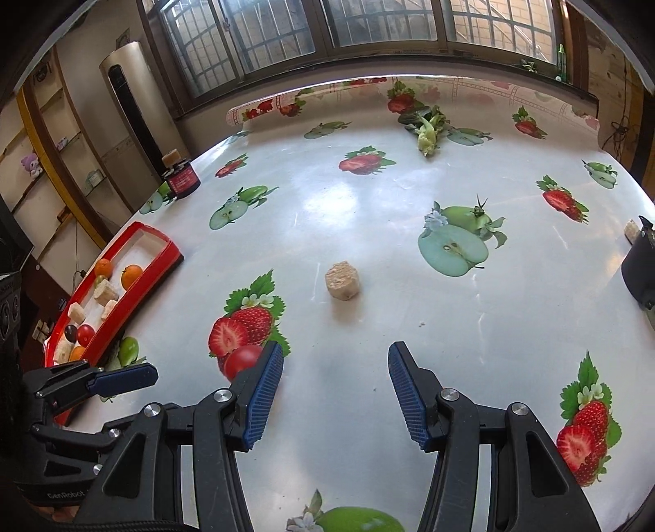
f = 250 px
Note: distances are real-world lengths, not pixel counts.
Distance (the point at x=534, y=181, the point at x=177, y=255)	44.7cm
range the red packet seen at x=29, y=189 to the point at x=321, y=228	not in view
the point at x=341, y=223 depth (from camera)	23.5cm
